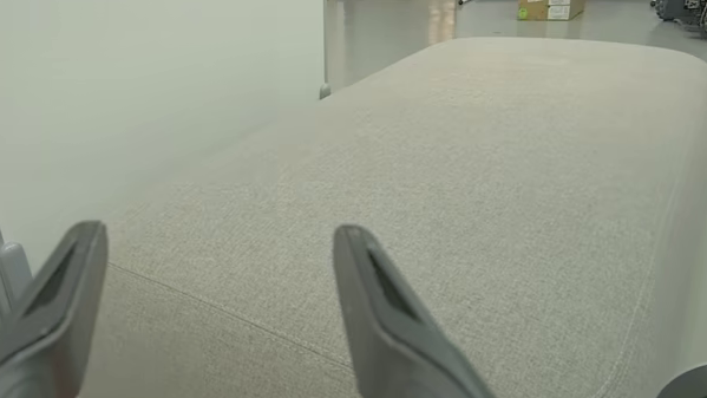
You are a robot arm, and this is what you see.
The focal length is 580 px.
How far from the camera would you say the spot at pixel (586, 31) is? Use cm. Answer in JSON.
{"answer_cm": 291.5}
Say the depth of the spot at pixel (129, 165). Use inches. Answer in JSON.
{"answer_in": 37.4}
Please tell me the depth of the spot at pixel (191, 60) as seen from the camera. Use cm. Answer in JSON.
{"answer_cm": 104.4}
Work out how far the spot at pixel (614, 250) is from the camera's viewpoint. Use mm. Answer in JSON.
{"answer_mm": 556}
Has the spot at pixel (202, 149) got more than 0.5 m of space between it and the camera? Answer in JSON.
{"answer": true}
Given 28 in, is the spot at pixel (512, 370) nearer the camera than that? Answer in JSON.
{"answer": true}
